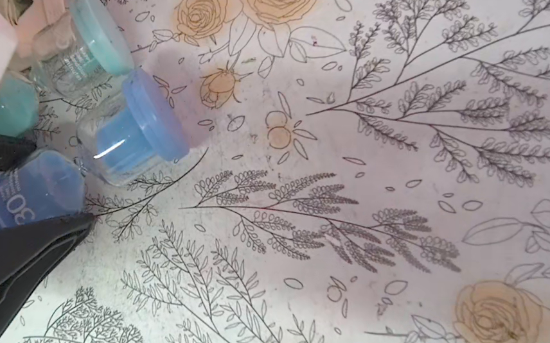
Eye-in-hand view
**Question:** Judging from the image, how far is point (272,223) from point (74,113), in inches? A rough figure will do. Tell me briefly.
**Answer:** The distance separating point (272,223) and point (74,113) is roughly 5 inches.

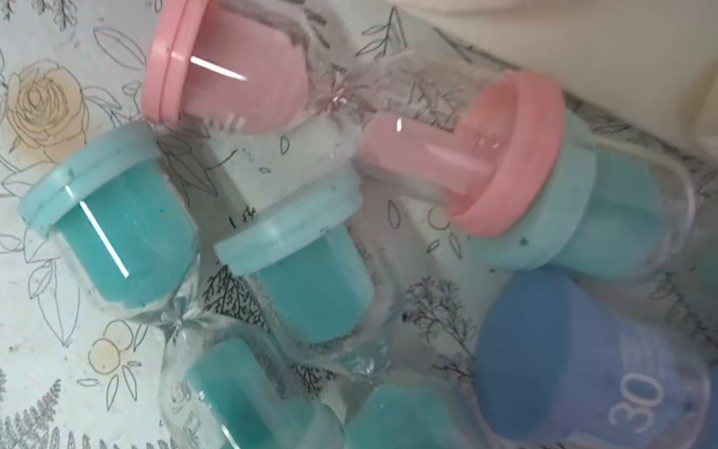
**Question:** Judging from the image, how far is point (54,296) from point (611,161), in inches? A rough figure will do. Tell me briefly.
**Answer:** The distance separating point (54,296) and point (611,161) is roughly 7 inches.

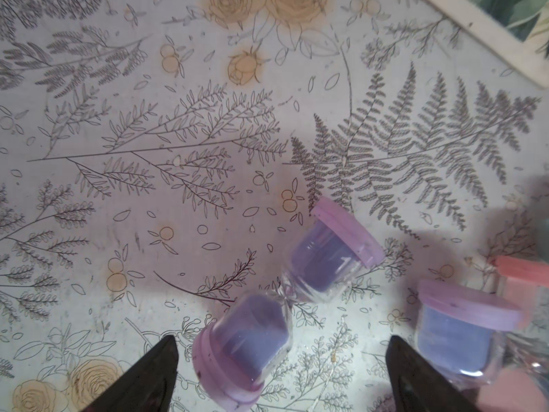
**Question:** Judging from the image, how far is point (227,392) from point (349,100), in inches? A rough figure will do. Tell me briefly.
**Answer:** The distance separating point (227,392) and point (349,100) is roughly 6 inches.

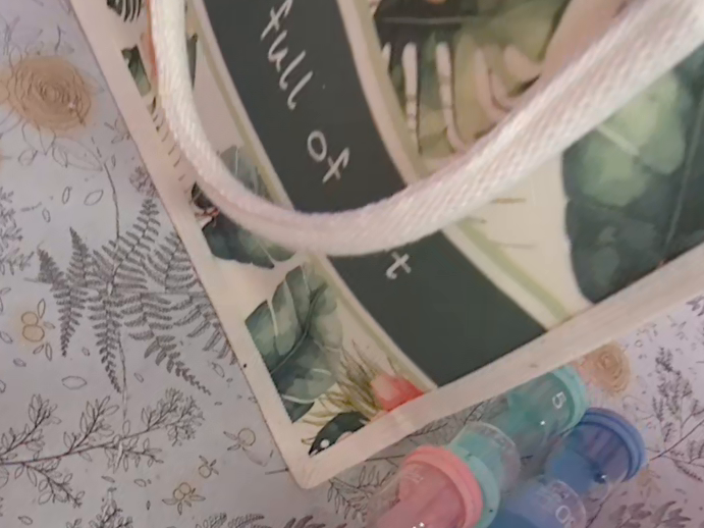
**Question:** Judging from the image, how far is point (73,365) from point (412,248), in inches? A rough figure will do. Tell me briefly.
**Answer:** The distance separating point (73,365) and point (412,248) is roughly 6 inches.

